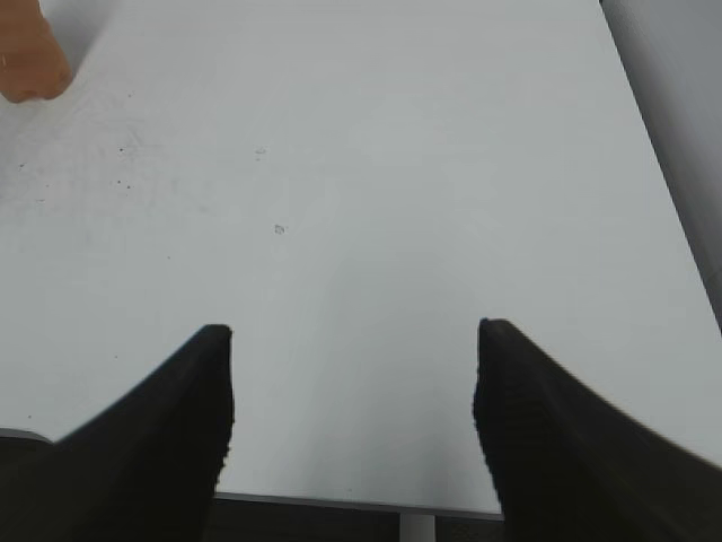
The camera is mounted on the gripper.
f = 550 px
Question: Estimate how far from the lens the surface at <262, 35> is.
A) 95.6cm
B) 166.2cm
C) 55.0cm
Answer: C)

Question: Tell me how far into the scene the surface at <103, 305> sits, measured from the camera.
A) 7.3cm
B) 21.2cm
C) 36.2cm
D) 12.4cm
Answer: C)

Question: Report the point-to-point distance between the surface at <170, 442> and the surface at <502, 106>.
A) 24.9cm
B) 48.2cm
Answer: B)

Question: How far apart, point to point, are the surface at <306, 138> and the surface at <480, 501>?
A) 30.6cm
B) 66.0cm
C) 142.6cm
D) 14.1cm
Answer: A)

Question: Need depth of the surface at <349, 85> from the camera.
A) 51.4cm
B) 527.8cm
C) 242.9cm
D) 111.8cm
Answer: A)

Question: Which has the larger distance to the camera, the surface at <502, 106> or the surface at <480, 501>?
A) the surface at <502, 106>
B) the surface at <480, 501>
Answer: A)

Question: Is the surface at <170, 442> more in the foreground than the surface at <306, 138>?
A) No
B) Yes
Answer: B)

